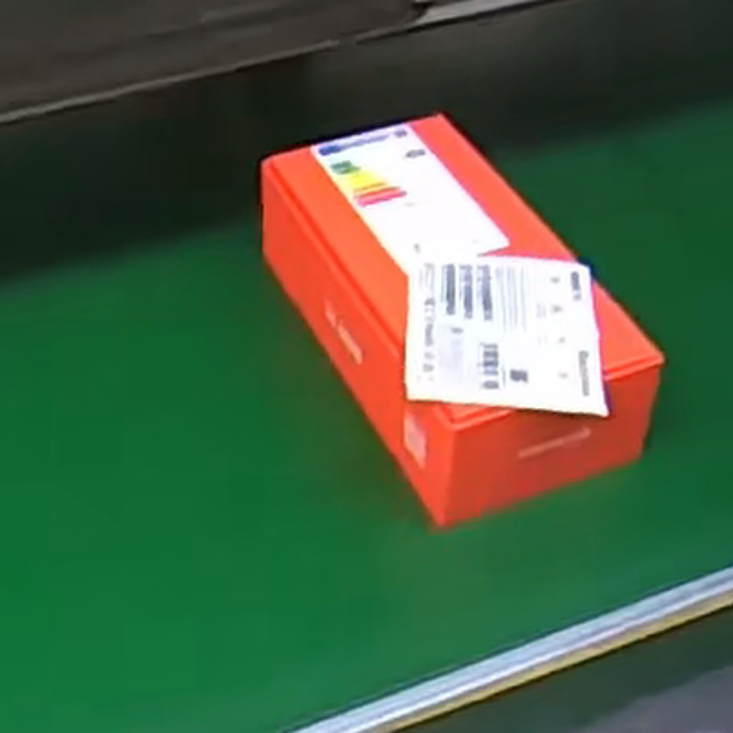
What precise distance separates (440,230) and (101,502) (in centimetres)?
18.2

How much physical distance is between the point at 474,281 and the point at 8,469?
205mm

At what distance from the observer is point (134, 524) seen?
55.9cm

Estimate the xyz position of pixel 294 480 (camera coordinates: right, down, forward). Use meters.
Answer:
(-0.031, 0.049, 0.587)

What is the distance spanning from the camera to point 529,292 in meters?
0.545

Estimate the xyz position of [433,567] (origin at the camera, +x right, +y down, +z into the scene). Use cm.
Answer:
(2.8, 8.5, 57.2)

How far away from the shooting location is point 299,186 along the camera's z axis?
59.7 cm

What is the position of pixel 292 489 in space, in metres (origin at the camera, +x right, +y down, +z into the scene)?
(-0.032, 0.053, 0.585)

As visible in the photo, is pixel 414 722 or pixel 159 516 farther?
pixel 159 516

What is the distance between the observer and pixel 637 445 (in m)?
0.535

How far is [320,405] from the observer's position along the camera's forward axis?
0.610m

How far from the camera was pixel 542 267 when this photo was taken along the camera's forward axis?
558 mm

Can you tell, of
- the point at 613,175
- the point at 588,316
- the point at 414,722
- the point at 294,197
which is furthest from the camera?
the point at 613,175

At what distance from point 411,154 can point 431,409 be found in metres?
0.161

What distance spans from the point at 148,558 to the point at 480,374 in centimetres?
16.0

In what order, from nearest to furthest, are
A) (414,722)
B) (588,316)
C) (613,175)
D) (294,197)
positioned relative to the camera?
(414,722) < (588,316) < (294,197) < (613,175)

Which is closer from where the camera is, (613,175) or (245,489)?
(245,489)

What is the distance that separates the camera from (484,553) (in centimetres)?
57.6

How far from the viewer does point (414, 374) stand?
19.98 inches

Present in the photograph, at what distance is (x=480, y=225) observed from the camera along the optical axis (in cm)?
58.0

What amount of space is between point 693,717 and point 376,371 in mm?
207

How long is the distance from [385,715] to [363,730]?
0.39 inches

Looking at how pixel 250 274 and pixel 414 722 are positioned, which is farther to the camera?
pixel 250 274
